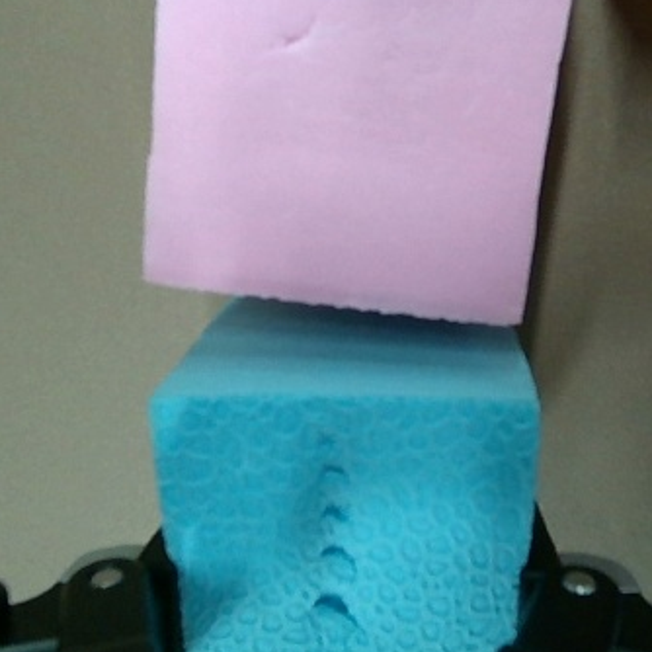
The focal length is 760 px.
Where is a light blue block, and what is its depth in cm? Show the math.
Location: (340, 524)
Endpoints: (161, 504), (533, 504)
Size in pixels = 533 - 161 = 372 px
Real size ~ 5.8 cm
Depth = focal length * real size / size in pixels = 760 * 5.8 / 372 = 11.8 cm
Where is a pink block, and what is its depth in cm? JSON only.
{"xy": [354, 84], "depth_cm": 10.7}
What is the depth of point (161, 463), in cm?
11.5
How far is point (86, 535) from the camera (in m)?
0.198
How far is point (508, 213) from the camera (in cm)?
11.0
